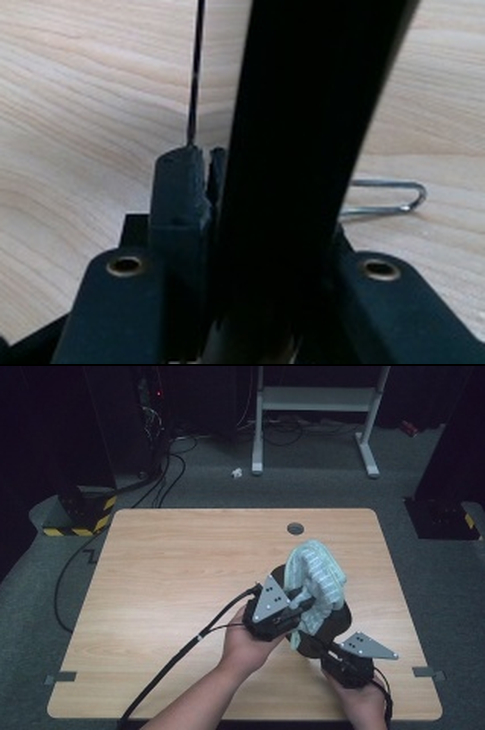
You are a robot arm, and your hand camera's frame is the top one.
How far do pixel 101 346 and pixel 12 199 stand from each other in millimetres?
167

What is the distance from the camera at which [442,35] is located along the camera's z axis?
0.926 feet

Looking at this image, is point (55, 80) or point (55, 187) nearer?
point (55, 187)

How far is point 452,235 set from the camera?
0.590 ft

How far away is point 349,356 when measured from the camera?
0.242 feet

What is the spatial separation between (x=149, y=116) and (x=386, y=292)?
7.33 inches

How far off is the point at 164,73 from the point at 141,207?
0.102 metres

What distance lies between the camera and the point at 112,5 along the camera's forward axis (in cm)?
34.0

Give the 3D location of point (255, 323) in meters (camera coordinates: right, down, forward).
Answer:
(0.002, 0.021, 0.073)

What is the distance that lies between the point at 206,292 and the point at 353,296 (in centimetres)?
2.2

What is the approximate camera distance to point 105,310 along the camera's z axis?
0.205 feet

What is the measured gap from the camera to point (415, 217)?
18.7 cm

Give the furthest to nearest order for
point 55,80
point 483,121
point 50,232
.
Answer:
point 55,80, point 483,121, point 50,232

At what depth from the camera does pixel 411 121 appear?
0.227 metres

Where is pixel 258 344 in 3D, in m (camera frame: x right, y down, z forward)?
(0.002, 0.024, 0.075)

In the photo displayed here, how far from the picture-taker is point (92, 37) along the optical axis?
307 millimetres

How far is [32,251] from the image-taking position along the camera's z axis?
180 mm

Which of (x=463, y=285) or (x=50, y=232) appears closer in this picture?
(x=463, y=285)

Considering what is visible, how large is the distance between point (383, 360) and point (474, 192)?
0.151m

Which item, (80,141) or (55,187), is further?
(80,141)

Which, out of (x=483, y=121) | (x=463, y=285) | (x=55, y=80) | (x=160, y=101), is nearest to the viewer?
(x=463, y=285)

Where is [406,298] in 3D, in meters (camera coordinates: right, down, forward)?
(0.022, 0.016, 0.071)

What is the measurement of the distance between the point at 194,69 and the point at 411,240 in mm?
146
